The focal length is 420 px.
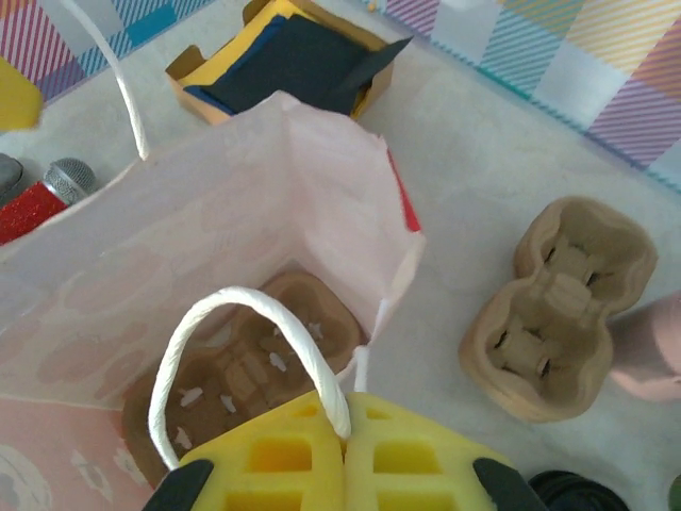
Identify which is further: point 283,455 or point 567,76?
point 567,76

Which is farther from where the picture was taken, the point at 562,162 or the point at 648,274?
the point at 562,162

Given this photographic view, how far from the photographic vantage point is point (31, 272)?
0.18 meters

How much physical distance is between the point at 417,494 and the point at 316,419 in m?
0.03

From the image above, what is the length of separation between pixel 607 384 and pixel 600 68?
1.190ft

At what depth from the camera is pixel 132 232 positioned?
0.21 m

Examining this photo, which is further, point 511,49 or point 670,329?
point 511,49

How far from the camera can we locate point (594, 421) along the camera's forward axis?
399mm

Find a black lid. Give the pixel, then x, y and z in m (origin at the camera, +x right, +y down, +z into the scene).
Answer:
[575, 492], at (0.193, 0.189, 0.333)

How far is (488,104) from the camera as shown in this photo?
560 millimetres

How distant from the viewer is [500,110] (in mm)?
557

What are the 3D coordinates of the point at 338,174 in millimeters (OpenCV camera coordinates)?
(2, -47, 238)

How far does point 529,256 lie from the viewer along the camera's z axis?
0.39m

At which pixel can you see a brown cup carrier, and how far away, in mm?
(245, 373), 358 mm

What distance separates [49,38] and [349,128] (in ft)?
1.94

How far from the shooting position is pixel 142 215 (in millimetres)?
208

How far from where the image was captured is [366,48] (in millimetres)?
542

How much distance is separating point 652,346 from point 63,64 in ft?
2.62

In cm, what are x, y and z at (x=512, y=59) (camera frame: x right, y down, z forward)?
(23.9, -26.7, 56.0)
